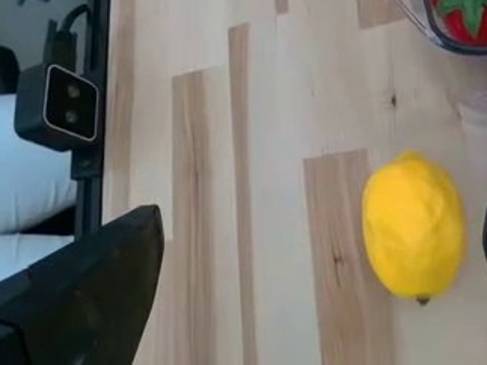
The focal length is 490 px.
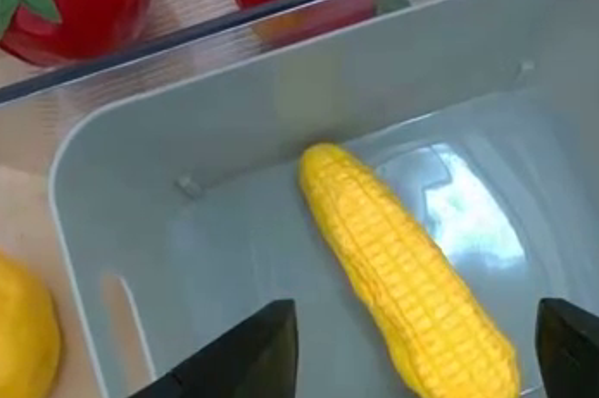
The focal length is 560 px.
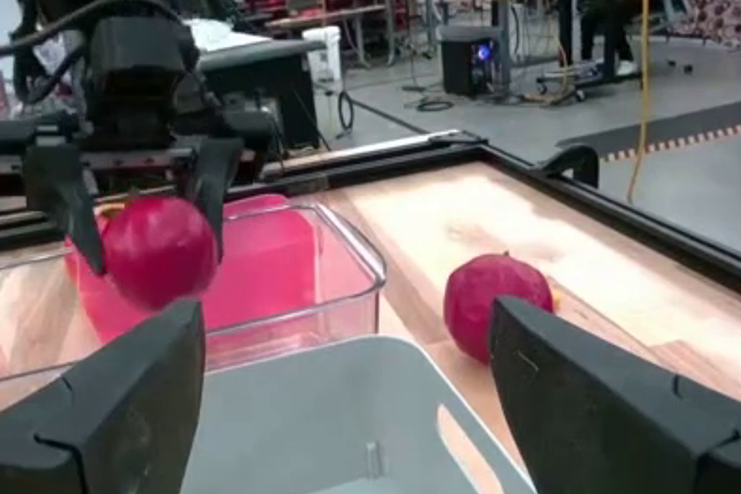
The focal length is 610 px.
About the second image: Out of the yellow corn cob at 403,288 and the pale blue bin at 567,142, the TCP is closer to the yellow corn cob.
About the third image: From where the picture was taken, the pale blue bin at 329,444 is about 30.2 cm away.
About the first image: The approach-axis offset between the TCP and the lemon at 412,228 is 8.9 cm.
